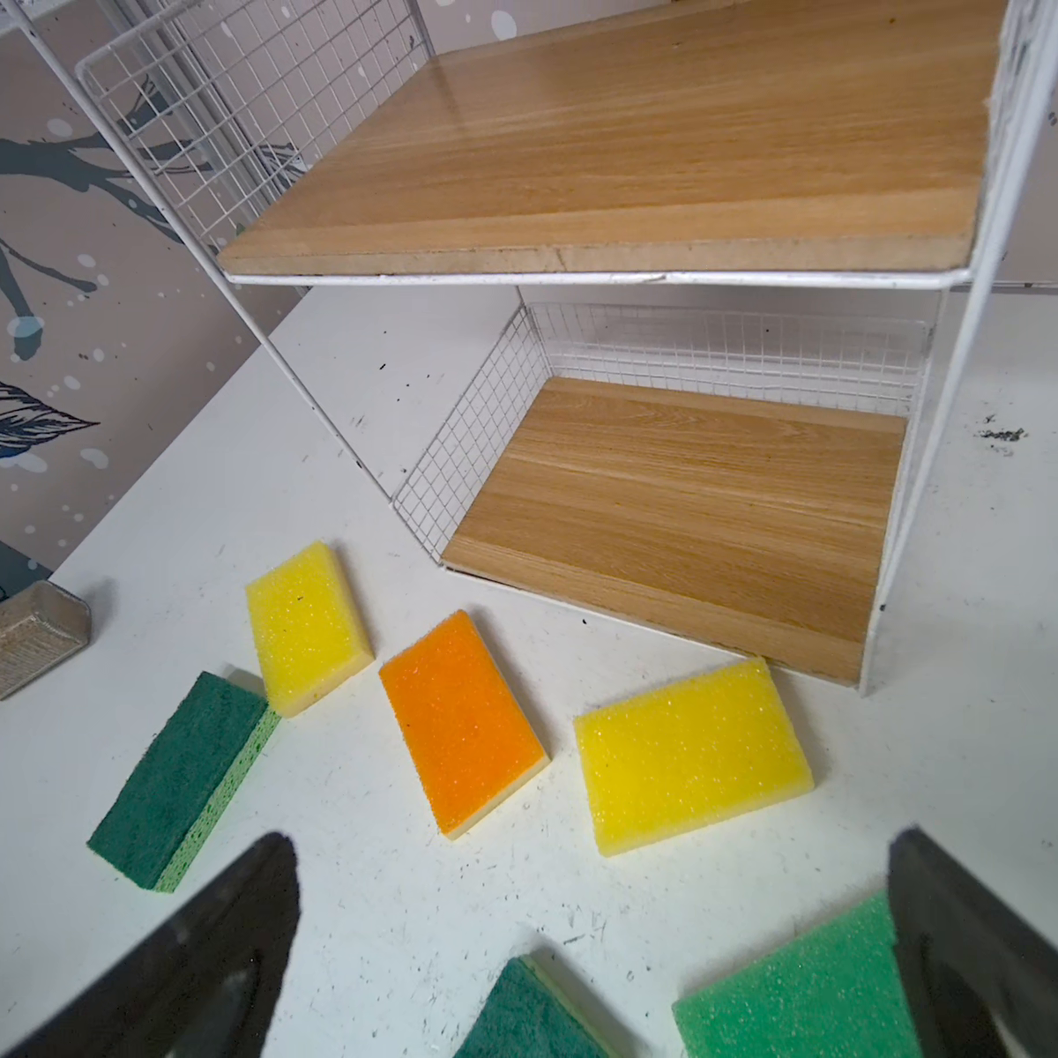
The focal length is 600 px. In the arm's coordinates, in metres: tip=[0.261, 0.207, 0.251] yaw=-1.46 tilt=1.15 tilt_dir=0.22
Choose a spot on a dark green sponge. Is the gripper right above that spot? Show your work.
Dark green sponge: at (528, 1019)
Spot straight below the gripper: (709, 967)
Gap right in the image ≈ -0.082 m
Gap up in the image ≈ -0.017 m
Image right, in the arm's axes = (cos(yaw), sin(yaw)) = (cos(-1.46), sin(-1.46)) = (0.111, -0.994)
Image up, in the arm's axes = (-sin(yaw), cos(yaw)) = (0.994, 0.111)
Move = gap right × image right + gap up × image up = -0.082 × (0.111, -0.994) + (-0.017) × (0.994, 0.111) = (-0.026, 0.080) m
Target = tip + move = (0.261, 0.207) + (-0.026, 0.080) = (0.235, 0.287) m
Length of the move = √((-0.026)² + 0.080²) = 0.084 m
Lined up (within 0.02 m)? 0.084 ≥ 0.02, so no
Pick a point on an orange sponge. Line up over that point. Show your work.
Orange sponge: at (469, 736)
Spot straight below the gripper: (709, 967)
Gap right in the image ≈ -0.127 m
Gap up in the image ≈ 0.108 m
Image right, in the arm's axes = (cos(yaw), sin(yaw)) = (cos(-1.46), sin(-1.46)) = (0.111, -0.994)
Image up, in the arm's axes = (-sin(yaw), cos(yaw)) = (0.994, 0.111)
Move = gap right × image right + gap up × image up = -0.127 × (0.111, -0.994) + 0.108 × (0.994, 0.111) = (0.093, 0.138) m
Target = tip + move = (0.261, 0.207) + (0.093, 0.138) = (0.354, 0.345) m
Length of the move = √(0.093² + 0.138²) = 0.166 m
Lined up before moving (within 0.02 m)? 0.166 ≥ 0.02, so no
